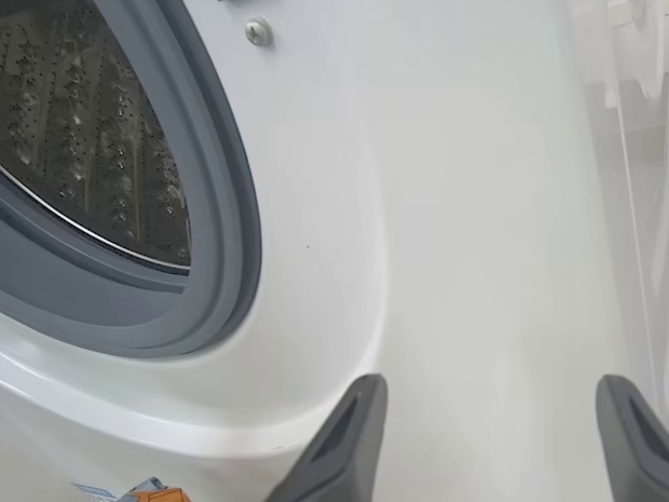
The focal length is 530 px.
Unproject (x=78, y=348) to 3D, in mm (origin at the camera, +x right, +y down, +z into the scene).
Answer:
(-168, 67, 403)

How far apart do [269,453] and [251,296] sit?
0.117 m

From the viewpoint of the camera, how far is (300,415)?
31.8 centimetres

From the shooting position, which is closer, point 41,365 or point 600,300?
point 600,300

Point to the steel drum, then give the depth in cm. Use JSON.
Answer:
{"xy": [53, 111], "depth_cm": 54.9}

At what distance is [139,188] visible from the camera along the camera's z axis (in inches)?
22.65

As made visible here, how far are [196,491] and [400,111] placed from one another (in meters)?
0.387

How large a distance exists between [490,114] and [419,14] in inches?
1.14

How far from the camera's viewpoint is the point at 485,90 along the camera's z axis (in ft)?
0.434

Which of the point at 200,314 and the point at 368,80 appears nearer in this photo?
the point at 368,80

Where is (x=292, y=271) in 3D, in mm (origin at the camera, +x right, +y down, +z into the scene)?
(-17, 9, 244)

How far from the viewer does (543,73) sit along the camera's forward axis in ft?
0.403

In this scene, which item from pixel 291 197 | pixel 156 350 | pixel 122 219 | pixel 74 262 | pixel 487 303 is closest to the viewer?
pixel 487 303

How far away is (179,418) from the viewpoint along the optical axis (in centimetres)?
39.6

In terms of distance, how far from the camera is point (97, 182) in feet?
1.825

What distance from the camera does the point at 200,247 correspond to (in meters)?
0.255

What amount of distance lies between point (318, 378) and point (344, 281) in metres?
0.080

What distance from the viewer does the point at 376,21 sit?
0.137m

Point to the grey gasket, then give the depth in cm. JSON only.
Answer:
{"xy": [222, 198], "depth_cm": 22.9}
